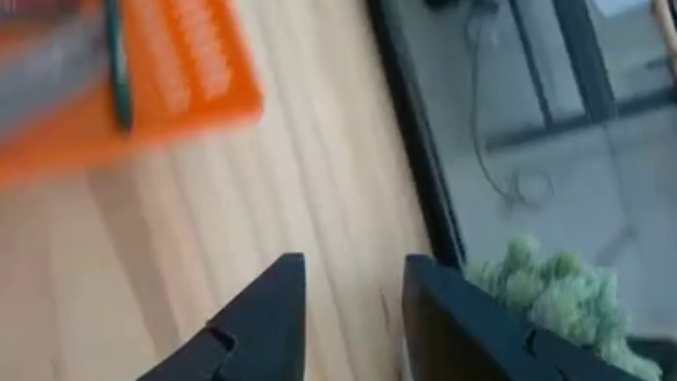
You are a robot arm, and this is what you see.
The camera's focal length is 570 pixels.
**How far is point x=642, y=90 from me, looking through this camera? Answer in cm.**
247.0 cm

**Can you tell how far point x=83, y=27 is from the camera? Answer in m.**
0.248 m

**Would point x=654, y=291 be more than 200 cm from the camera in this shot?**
Yes

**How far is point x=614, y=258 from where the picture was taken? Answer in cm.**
343.7 cm

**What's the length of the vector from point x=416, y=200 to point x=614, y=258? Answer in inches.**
132.7 in

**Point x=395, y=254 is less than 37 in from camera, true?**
Yes

